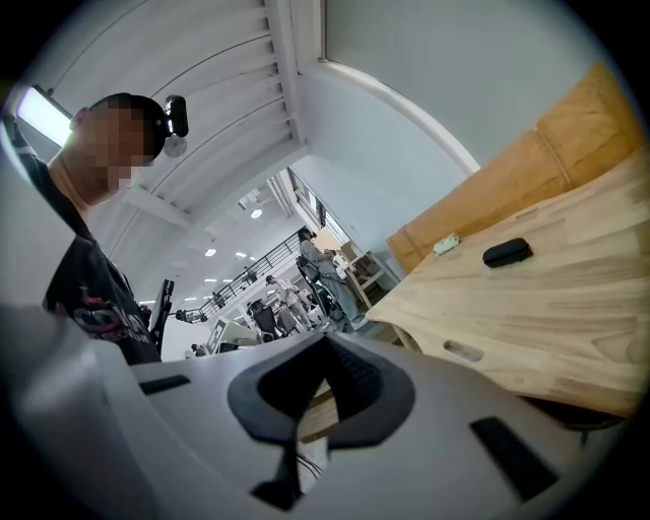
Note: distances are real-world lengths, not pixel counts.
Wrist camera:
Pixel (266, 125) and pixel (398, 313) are 2269mm apart.
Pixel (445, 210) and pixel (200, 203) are 2667mm apart.
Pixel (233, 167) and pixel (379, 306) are 2262mm apart.
